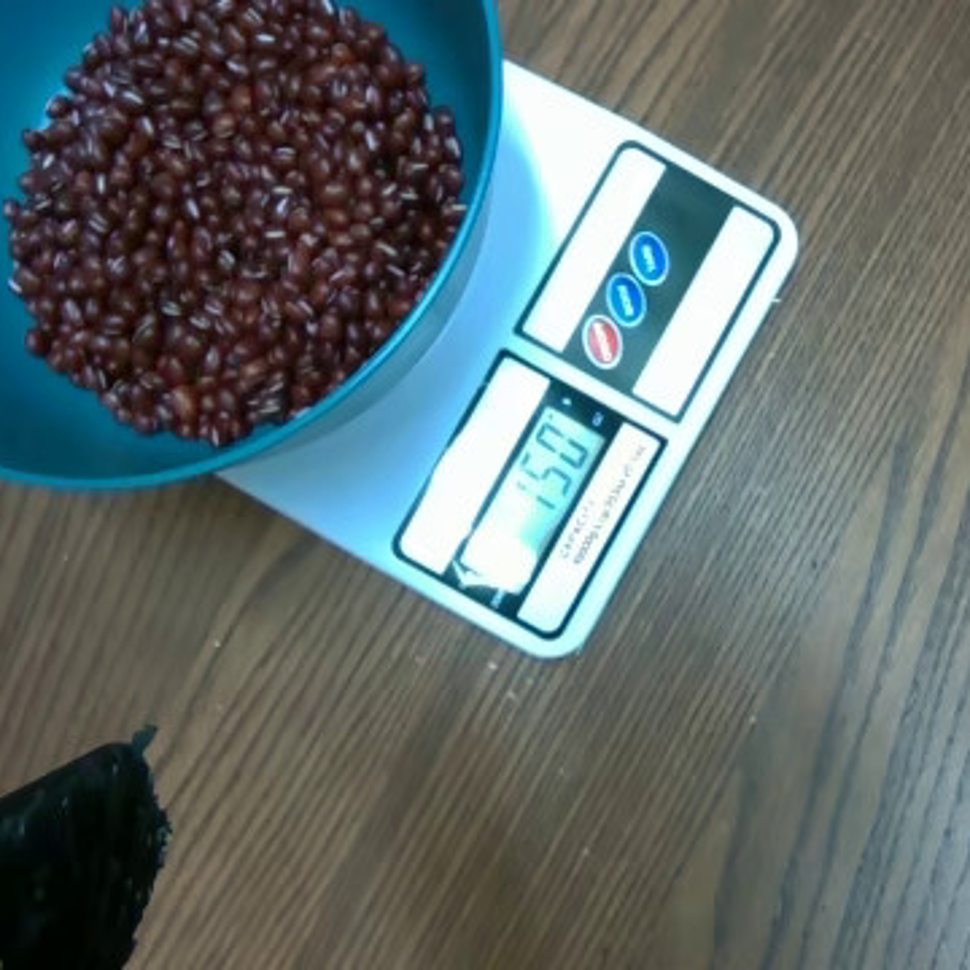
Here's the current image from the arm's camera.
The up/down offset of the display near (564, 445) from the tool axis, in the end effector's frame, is 0.03 m down.
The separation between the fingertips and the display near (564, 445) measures 0.17 m.
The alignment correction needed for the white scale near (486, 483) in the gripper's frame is 0.03 m left and 0.04 m down.
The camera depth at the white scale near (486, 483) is 0.25 m.
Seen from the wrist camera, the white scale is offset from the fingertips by 0.03 m left.
